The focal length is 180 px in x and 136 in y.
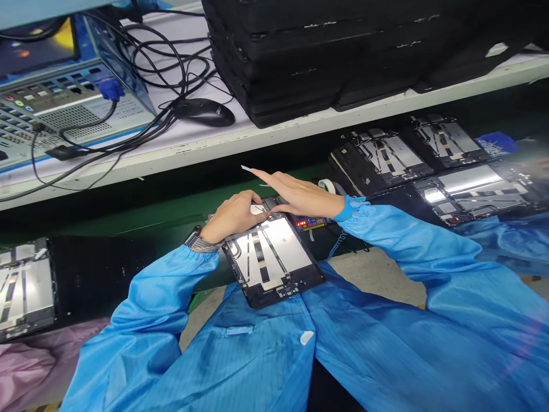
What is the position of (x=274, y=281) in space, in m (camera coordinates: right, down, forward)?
(-0.001, 0.185, 0.330)

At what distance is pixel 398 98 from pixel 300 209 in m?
0.345

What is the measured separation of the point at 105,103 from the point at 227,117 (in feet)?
0.669

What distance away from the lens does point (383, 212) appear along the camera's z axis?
0.980ft

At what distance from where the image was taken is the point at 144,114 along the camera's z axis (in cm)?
34.2

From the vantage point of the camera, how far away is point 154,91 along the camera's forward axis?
0.394 meters

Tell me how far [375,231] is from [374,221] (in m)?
0.022

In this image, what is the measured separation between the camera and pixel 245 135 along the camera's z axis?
0.340 meters

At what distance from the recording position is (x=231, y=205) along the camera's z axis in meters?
0.300

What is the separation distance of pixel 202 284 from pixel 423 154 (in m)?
0.939

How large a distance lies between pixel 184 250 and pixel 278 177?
220 mm

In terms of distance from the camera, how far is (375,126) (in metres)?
0.557

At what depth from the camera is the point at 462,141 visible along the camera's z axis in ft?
1.765

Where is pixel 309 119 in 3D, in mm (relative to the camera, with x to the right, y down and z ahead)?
(66, -217, 347)

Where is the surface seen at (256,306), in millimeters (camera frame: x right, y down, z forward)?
(-31, 232, 310)

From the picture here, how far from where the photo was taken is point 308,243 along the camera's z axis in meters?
0.687

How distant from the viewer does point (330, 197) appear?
306 mm
